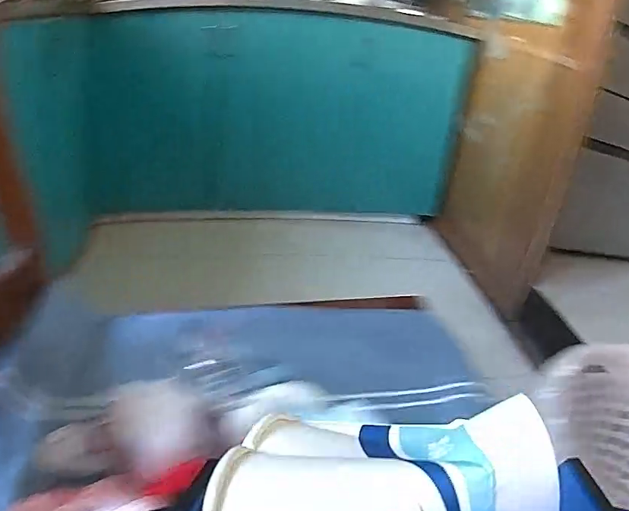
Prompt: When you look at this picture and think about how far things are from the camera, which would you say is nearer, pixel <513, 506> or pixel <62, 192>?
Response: It's pixel <513, 506>.

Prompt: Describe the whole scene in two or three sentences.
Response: The view looks across a room with teal cabinets under a counter and a brown wooden panel on the right. A blue sheet or mat covers part of the pale floor, with some blurry items on it at the lower left. White paper cups with blue markings lie sideways in the foreground, and part of a pale plastic object with a woven look shows at the right edge.

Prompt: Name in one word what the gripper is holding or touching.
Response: Cups

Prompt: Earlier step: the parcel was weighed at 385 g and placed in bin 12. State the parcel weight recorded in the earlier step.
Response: The parcel weighed 385 g.

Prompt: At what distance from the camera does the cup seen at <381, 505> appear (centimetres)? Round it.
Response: The cup seen at <381, 505> sits about 9 centimetres away.

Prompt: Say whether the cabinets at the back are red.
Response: No, they aren't.

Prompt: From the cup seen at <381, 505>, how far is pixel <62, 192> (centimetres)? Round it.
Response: Straight line: 136 centimetres.

